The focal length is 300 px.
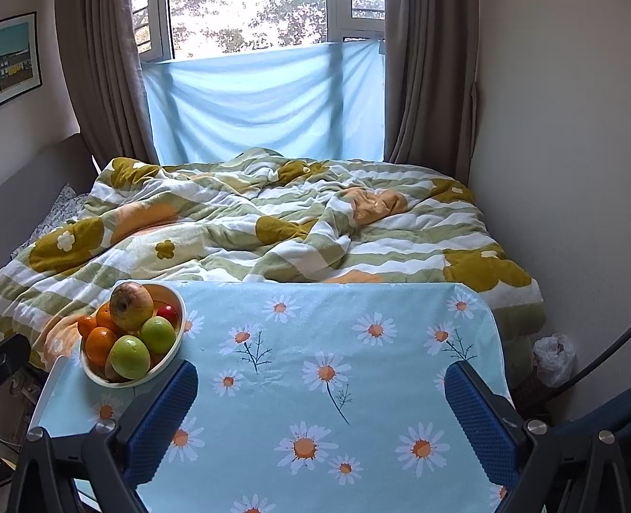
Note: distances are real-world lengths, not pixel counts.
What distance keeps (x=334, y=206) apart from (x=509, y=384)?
749mm

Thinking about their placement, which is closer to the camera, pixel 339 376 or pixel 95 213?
pixel 339 376

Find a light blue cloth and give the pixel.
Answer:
(318, 384)

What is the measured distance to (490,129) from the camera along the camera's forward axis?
40.52 inches

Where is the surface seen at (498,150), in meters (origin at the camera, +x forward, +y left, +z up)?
(0.992, -0.752, 0.457)

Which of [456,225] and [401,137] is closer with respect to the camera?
[456,225]

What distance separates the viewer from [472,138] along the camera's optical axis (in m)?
1.196

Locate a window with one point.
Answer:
(247,1)

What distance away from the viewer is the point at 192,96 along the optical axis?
136.5 cm

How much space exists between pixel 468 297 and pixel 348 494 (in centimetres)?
35.0

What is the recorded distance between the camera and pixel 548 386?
56.6 centimetres

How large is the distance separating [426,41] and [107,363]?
4.992ft

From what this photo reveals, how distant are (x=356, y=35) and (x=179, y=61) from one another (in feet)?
3.090

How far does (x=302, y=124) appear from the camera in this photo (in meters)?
1.485

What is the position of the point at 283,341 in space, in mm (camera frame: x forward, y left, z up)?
(399, 45, -119)

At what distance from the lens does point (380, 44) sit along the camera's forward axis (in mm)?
1187

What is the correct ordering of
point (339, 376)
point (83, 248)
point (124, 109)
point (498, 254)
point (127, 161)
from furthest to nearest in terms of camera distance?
point (124, 109) → point (127, 161) → point (83, 248) → point (498, 254) → point (339, 376)

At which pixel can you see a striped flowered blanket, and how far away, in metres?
(247,226), 0.877 metres

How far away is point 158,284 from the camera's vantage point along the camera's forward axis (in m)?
0.445

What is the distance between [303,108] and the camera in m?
1.430
